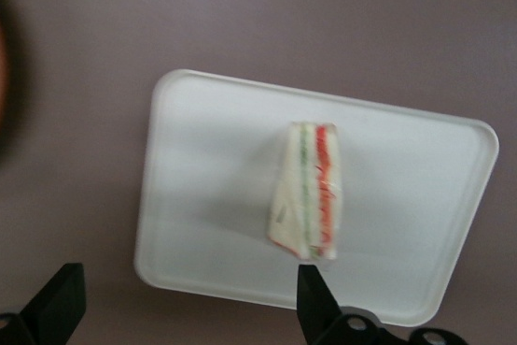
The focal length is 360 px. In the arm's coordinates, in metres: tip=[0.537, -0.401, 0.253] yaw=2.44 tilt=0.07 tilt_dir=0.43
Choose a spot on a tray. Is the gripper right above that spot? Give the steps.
Tray: pixel (416, 166)
Spot straight below the gripper: (215, 148)
Gap right in the picture ~ 0.223 m
Gap up in the picture ~ -0.021 m
Picture right, in the arm's axes = (cos(yaw), sin(yaw)) = (cos(2.44), sin(2.44)) = (-0.764, 0.645)
Picture up, in the arm's axes = (-sin(yaw), cos(yaw)) = (-0.645, -0.764)
Move = gap right * picture right + gap up * picture up = 0.223 * (-0.764, 0.645) + (-0.021) * (-0.645, -0.764) = (-0.157, 0.160) m
Target = tip + move = (0.537, -0.401) + (-0.157, 0.160) = (0.380, -0.241) m
Length of the move = sqrt((-0.157)**2 + 0.160**2) = 0.224 m
Lined up (within 0.02 m)? 0.224 >= 0.02, so no
